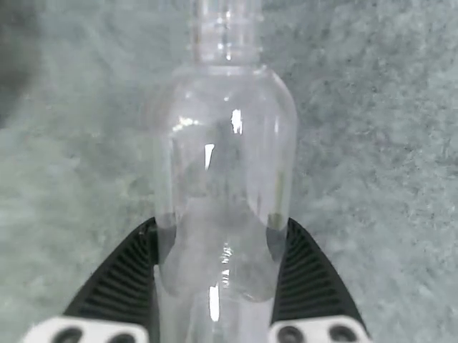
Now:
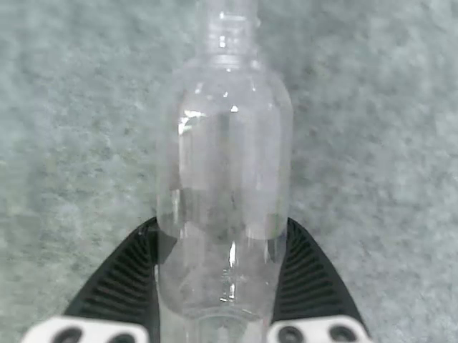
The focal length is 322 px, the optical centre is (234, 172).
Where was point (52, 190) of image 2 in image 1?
[127, 125]
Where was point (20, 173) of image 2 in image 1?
[103, 110]
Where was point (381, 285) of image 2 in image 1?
[376, 214]
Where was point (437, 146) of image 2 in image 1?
[426, 103]
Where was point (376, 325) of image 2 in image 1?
[370, 246]
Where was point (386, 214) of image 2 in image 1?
[383, 156]
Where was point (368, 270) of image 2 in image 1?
[366, 201]
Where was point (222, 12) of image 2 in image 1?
moved
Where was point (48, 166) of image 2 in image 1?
[125, 106]
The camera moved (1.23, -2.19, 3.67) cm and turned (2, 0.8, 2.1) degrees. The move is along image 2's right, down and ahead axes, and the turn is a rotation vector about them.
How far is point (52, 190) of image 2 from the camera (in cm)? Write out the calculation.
Match in image 1: (127, 125)
Lens distortion: small
Corrected for the turn = (127, 125) rotated by (-2, -0.8, -2.1) degrees = (121, 140)
Disparity in x = 121 − 52 = 69 px
Pixels from centre = 121 − 234 = -113 px
Depth = (focal length × move right − pixels from centre × move ahead) / disparity = (322 × 1.23 − (-113) × 3.67) / 69 = (396.06 − (-414.71)) / 69 = 810.77 / 69 = 11.8 cm
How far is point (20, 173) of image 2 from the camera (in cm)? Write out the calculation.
Match in image 1: (103, 110)
Lens distortion: small
Corrected for the turn = (103, 110) rotated by (-2, -0.8, -2.1) degrees = (97, 126)
Disparity in x = 97 − 20 = 77 px
Pixels from centre = 97 − 234 = -137 px
Depth = (focal length × move right − pixels from centre × move ahead) / disparity = (322 × 1.23 − (-137) × 3.67) / 77 = (396.06 − (-502.79)) / 77 = 898.85 / 77 = 11.7 cm
